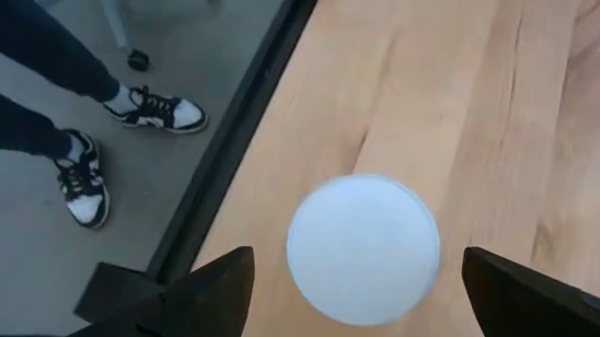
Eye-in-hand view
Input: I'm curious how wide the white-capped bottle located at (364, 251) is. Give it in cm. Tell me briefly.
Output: The width of the white-capped bottle located at (364, 251) is 4.4cm.
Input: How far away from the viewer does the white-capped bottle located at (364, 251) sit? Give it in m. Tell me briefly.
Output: The depth of the white-capped bottle located at (364, 251) is 0.102m.
